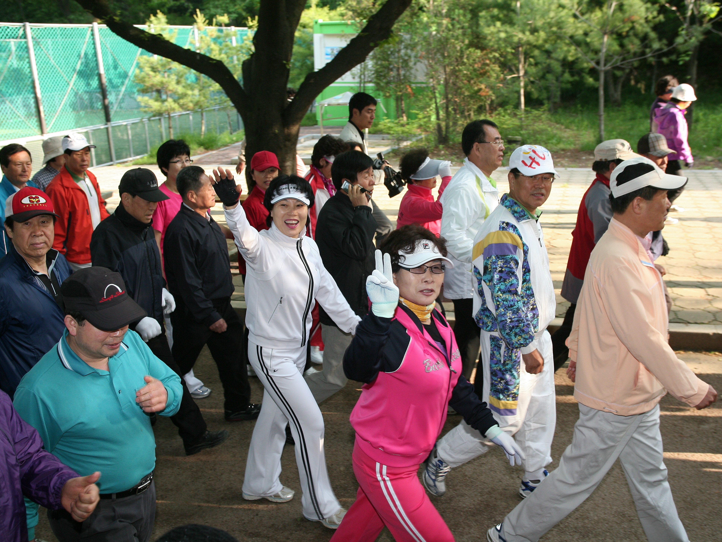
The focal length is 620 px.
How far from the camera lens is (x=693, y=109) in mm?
22213

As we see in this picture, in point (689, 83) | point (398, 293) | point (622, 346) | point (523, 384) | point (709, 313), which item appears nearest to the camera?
point (398, 293)

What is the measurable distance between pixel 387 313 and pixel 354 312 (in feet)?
5.49

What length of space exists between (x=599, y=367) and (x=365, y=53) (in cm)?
520

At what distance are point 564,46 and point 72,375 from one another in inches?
805

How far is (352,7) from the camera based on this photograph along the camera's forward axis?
22924 millimetres

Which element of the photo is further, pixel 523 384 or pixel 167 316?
pixel 167 316

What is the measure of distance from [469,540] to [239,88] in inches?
232

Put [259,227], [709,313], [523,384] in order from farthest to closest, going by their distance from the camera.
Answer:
1. [709,313]
2. [259,227]
3. [523,384]

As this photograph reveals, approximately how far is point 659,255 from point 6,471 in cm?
501

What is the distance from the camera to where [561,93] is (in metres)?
30.0

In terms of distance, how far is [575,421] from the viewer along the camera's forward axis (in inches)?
195

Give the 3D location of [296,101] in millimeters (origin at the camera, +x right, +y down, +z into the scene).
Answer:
(-769, -2022, 7455)

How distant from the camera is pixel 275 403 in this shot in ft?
12.5

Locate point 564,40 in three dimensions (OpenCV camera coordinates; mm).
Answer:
(6619, -7498, 20070)

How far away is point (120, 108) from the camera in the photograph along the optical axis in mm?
20338

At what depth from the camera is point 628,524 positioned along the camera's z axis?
148 inches

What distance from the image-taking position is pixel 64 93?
18.0 metres

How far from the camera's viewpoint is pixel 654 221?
3.09m

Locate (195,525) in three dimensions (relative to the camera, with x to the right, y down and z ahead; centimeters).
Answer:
(-41, 63, 154)

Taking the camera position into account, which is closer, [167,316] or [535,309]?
[535,309]

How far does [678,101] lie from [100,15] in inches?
334
